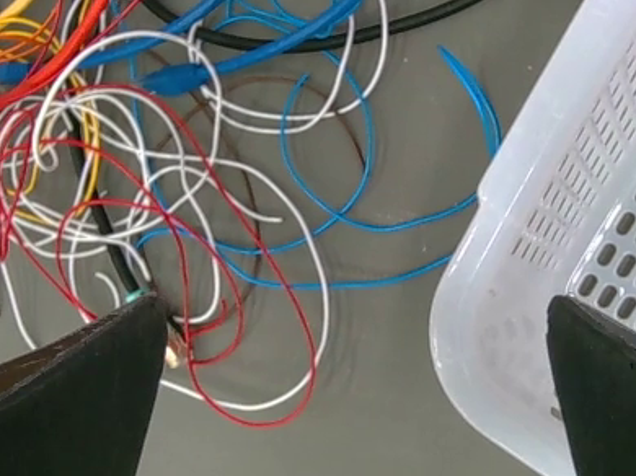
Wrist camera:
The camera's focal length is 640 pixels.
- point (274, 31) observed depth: 12.5 inches
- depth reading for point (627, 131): 9.3 inches
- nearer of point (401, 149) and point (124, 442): point (124, 442)
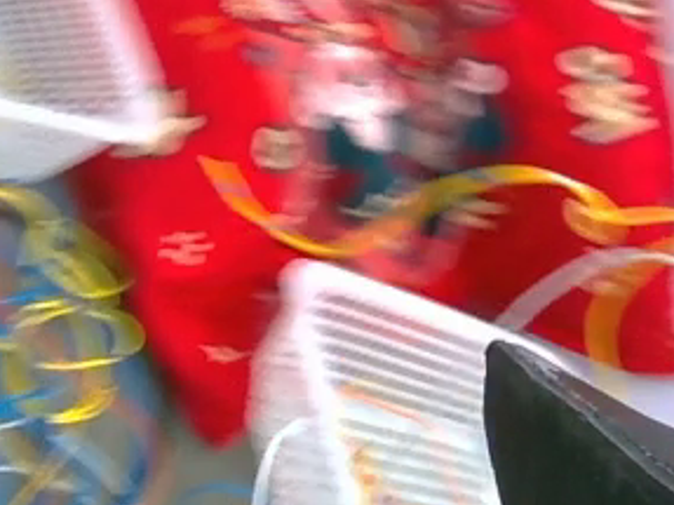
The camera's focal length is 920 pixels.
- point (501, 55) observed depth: 30.7 inches
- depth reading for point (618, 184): 31.2 inches
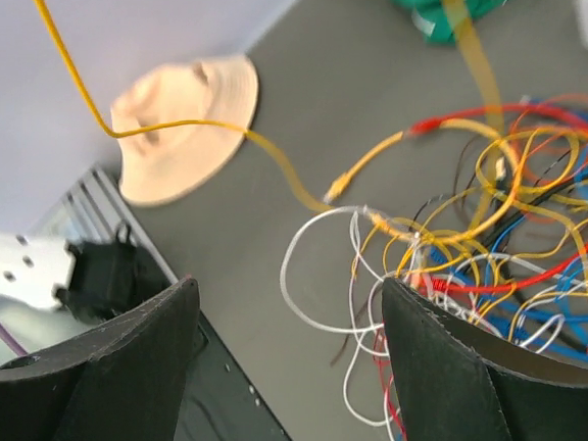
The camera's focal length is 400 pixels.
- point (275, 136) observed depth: 22.3 inches
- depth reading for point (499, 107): 17.5 inches
